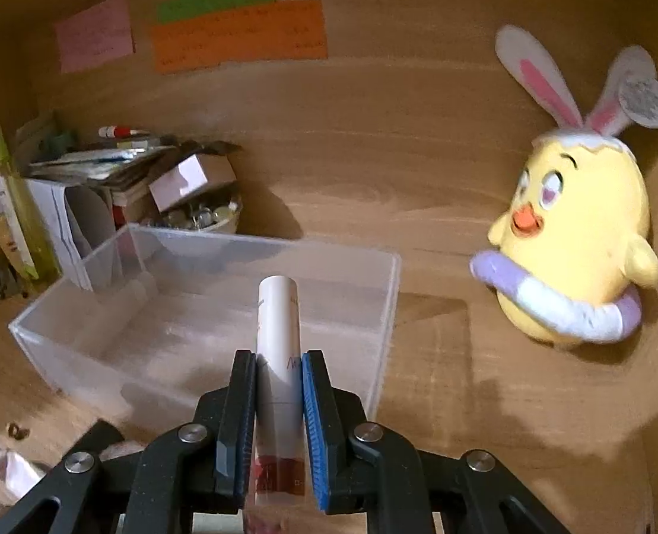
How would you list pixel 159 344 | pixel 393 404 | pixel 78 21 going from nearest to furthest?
1. pixel 393 404
2. pixel 159 344
3. pixel 78 21

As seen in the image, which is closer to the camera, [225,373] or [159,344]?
[225,373]

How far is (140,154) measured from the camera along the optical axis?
0.327 m

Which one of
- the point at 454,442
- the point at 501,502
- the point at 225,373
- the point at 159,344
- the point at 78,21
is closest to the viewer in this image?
the point at 501,502

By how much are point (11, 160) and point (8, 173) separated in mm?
17

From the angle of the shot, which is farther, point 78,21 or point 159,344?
point 78,21

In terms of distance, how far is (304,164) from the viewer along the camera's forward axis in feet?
1.298

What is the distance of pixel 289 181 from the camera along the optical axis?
0.410m

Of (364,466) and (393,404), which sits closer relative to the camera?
(364,466)

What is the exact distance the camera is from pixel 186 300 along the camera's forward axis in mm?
341

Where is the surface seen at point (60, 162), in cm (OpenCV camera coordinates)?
(-31.3, -12.9, 33.7)

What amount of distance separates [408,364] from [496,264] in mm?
104

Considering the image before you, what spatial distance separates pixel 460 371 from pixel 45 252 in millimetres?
461

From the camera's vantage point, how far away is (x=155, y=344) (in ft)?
0.957

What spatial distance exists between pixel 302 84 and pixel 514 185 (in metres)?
0.245

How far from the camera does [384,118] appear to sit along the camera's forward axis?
0.348m

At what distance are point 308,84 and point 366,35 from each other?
0.081m

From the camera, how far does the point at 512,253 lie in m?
0.270

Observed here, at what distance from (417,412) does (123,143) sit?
41.9 centimetres

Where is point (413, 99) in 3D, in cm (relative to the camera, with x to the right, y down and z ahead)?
(8.8, -16.5, 33.1)

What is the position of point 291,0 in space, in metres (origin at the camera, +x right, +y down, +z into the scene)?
(-0.027, -0.268, 0.296)

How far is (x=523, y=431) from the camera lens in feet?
0.714

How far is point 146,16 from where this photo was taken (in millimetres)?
322
